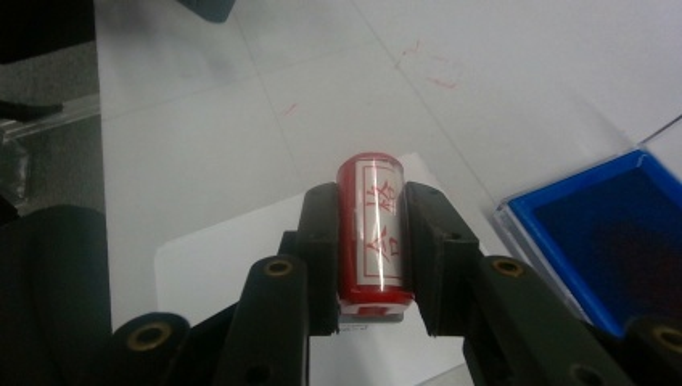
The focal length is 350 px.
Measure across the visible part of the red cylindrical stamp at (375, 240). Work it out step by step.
Physical span ~ 4.5 cm
Edge pixels: (374, 153), (376, 315)
Span in the image = sqrt((376 - 374)**2 + (315 - 153)**2) = 162 px
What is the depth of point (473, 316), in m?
0.072
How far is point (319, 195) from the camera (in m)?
0.099
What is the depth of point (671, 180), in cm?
17.0
